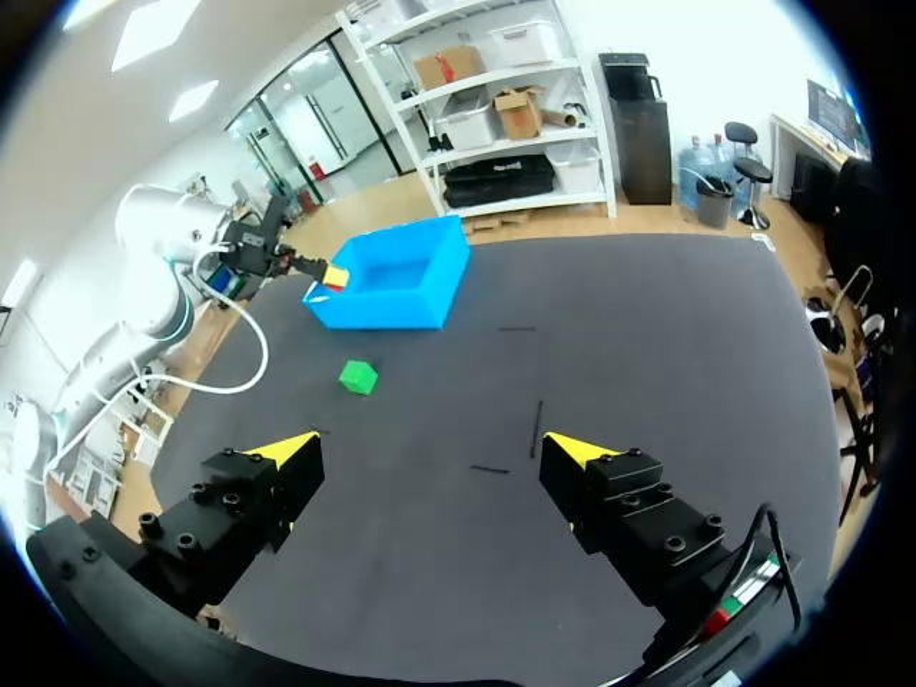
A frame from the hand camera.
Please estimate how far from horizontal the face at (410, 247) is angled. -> 85 deg
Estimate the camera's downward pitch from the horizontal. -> 47 deg
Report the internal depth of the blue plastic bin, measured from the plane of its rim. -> 71 millimeters
